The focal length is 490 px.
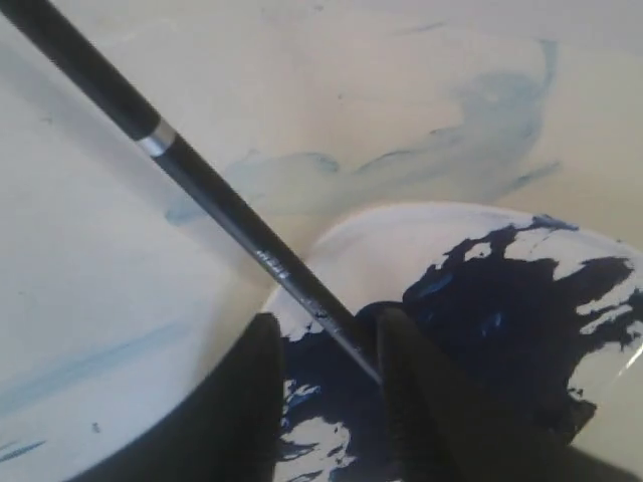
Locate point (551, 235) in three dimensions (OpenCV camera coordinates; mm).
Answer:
(110, 8, 239)

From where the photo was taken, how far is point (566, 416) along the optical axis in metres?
0.337

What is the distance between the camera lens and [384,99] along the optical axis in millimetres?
182

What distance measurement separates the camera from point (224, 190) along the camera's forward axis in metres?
0.148

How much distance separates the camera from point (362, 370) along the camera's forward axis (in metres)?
0.252

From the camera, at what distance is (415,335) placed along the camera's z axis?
0.103 metres

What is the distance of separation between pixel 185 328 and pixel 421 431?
0.496 feet

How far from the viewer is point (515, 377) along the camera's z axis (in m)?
0.293

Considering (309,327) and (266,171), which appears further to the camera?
(309,327)

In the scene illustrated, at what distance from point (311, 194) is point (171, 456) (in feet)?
0.442

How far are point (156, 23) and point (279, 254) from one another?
0.268 feet

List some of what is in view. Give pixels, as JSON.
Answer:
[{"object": "silver band", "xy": [156, 138]}]

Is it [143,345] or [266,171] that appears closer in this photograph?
[266,171]

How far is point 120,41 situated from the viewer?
14.9cm

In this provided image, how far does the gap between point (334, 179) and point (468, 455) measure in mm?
139

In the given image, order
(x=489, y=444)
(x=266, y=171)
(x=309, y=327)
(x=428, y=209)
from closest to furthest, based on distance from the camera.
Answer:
1. (x=489, y=444)
2. (x=266, y=171)
3. (x=428, y=209)
4. (x=309, y=327)

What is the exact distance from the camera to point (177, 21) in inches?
5.90

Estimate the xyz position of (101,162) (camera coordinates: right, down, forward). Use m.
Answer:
(-0.072, -0.019, 0.165)
